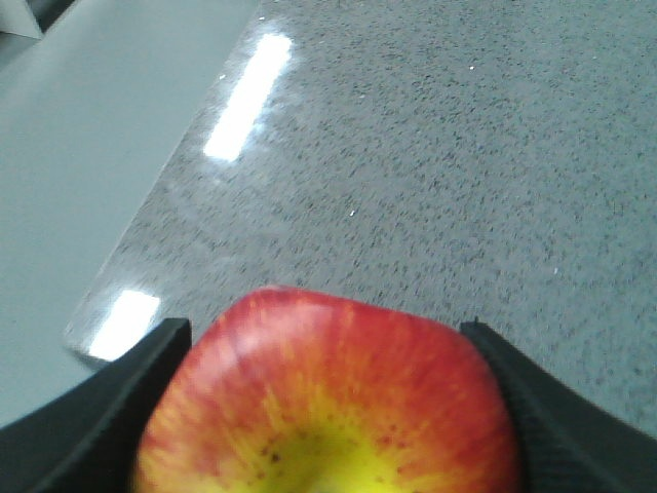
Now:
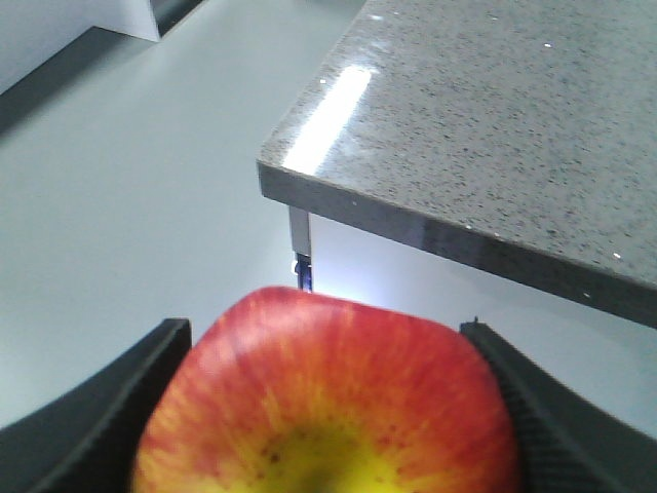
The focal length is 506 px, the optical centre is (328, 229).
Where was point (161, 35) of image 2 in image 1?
[44, 30]
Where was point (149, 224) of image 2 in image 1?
[47, 257]
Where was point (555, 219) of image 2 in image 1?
hidden
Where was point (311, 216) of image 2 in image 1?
hidden
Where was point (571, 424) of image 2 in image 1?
on the gripper
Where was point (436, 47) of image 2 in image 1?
[294, 140]
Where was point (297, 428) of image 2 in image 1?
moved
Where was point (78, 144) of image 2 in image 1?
out of view
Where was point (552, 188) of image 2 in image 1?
hidden
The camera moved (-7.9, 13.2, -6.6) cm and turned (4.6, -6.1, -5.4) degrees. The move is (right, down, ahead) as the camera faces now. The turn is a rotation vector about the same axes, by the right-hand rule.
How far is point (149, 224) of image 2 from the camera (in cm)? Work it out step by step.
Same point in image 1: (47, 257)
Lens distortion: small
Corrected for the turn = (47, 257) rotated by (-4.6, 6.1, 5.4) degrees = (109, 273)
Parallax in y = 273 − 224 = 49 px
Pixels from centre = 273 − 229 = 44 px
Depth = (focal length × move down − pixels from centre × move ahead) / parallax = (506 × 13.2 − 44 × (-6.6)) / 49 = (6679.2 − (-290.4)) / 49 = 6969.6 / 49 = 142.2 cm
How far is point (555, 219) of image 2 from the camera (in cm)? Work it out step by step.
Same point in image 1: hidden, so can't triangulate
Estimated depth ≈ 34.3 cm
